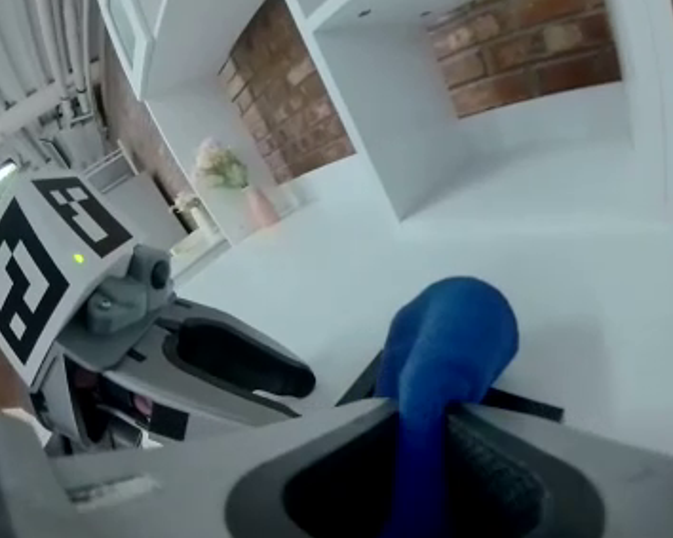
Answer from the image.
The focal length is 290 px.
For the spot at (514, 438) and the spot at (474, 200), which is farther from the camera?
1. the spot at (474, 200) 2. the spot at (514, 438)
1
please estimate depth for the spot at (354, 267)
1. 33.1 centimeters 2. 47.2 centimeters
1
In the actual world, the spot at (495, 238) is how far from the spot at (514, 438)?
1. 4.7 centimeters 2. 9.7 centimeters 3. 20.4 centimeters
3
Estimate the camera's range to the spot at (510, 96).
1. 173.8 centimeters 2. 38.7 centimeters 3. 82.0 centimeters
2
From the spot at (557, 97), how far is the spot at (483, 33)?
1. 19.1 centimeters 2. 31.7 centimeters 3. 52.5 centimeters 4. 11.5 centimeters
1
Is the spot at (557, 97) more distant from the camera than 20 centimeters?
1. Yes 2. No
1
